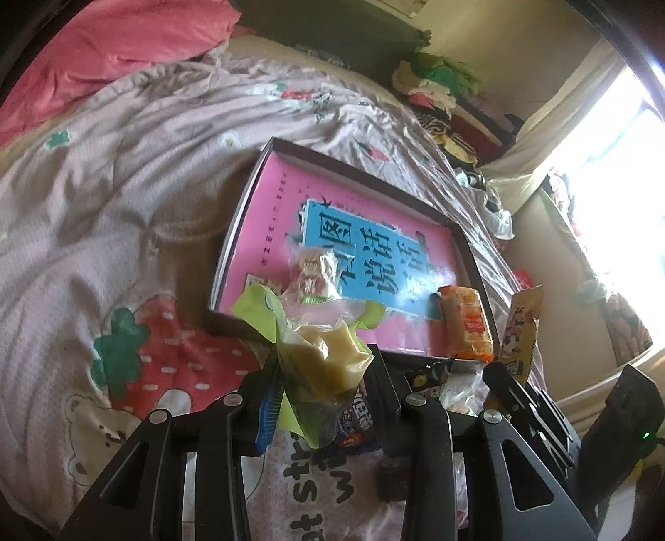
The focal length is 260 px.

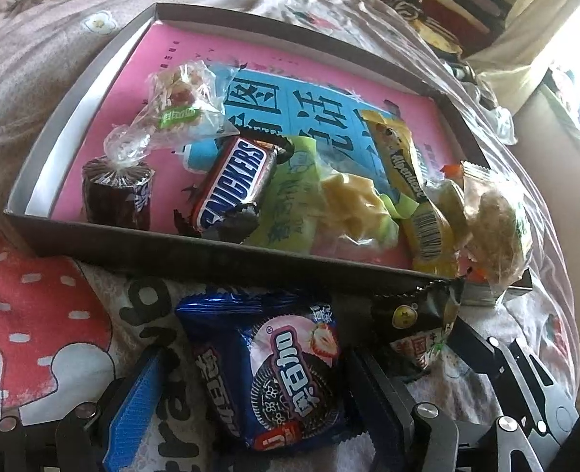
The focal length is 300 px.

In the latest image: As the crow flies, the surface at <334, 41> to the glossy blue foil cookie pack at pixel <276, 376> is 28 centimetres.
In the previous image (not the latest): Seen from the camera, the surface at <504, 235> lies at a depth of 119 centimetres.
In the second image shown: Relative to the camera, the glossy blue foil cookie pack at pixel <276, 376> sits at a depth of 9 centimetres.
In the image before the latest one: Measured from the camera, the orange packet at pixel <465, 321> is 24 centimetres away.
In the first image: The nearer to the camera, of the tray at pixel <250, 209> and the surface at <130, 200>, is the surface at <130, 200>.
